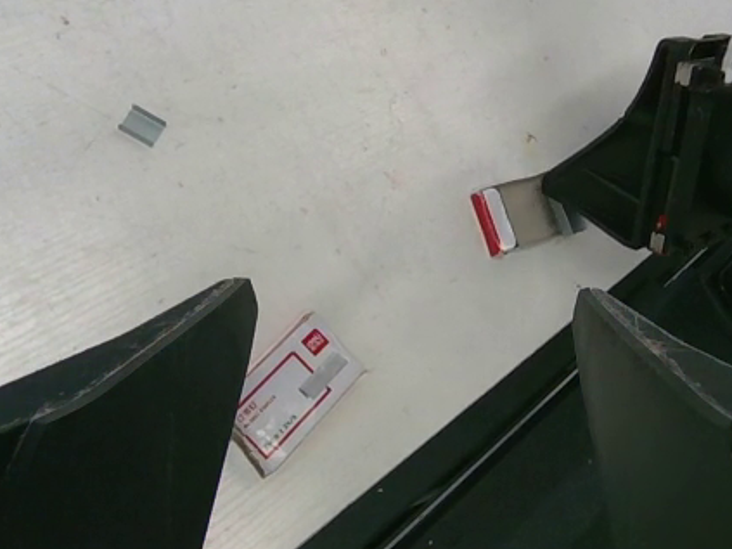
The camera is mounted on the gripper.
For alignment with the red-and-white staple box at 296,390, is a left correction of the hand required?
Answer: yes
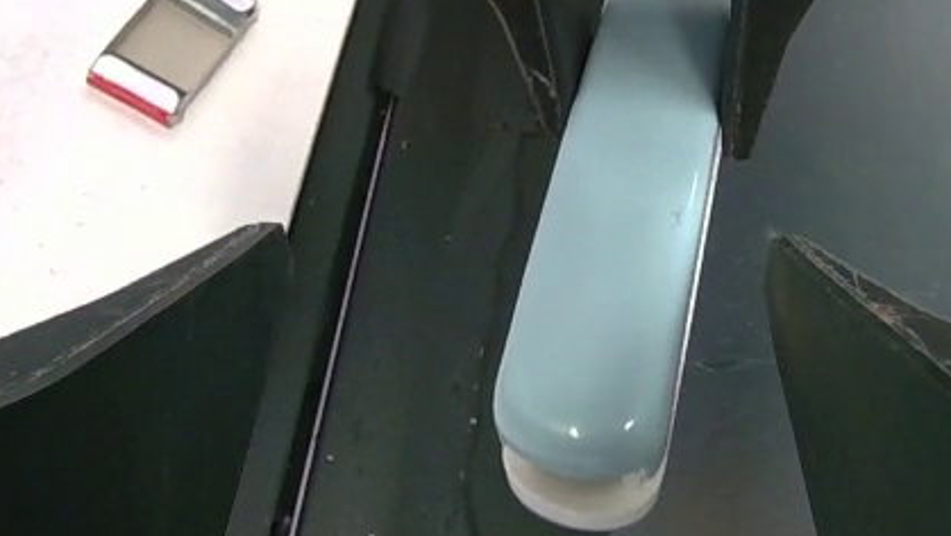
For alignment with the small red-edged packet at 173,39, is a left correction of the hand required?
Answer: yes
